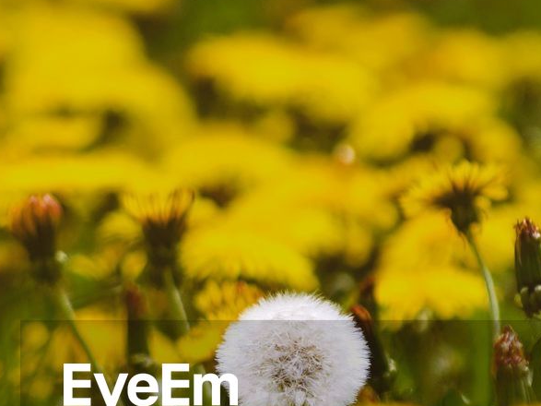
Q: I need the actual distance from the dandelion seed @ [295, 360] to the brownish wilted bud @ [536, 274], not the on-screen one.
A: The direct distance between the dandelion seed @ [295, 360] and the brownish wilted bud @ [536, 274] works out to 6.9 cm.
Q: From the camera, how far is the dandelion seed @ [295, 360]?
A: From the viewpoint of this photo, the dandelion seed @ [295, 360] is 62.9 cm away.
